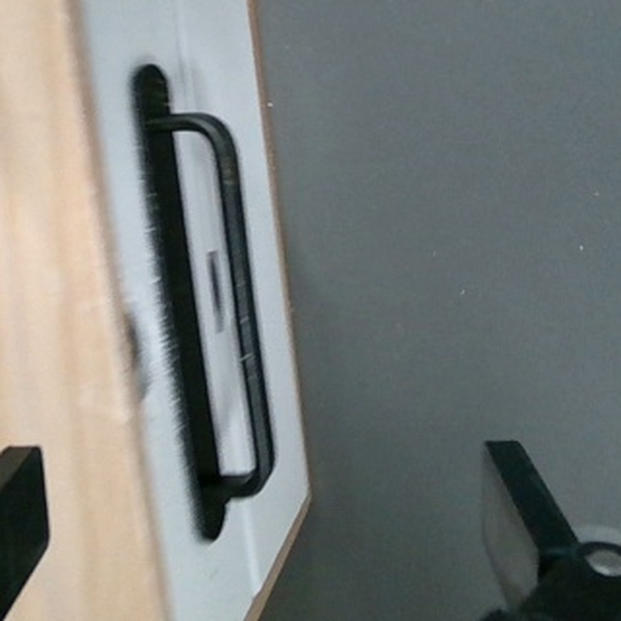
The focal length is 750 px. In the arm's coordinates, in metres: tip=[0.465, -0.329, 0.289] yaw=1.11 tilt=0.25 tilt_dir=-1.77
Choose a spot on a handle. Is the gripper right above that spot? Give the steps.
Handle: at (219, 490)
Going straight down, the gripper lands at: (415, 238)
Error right in the image: about -0.066 m
Error up in the image: about -0.082 m
Image right, in the arm's axes = (cos(yaw), sin(yaw)) = (cos(1.11), sin(1.11)) = (0.445, 0.896)
Image up, in the arm's axes = (-sin(yaw), cos(yaw)) = (-0.896, 0.445)
Move = error right * image right + error up * image up = -0.066 * (0.445, 0.896) + (-0.082) * (-0.896, 0.445) = (0.044, -0.096) m
Goal = tip + move = (0.465, -0.329) + (0.044, -0.096) = (0.509, -0.425) m
Length of the move = sqrt(0.044^2 + (-0.096)^2) = 0.106 m
Lined up (within 0.02 m)? 0.106 >= 0.02, so no
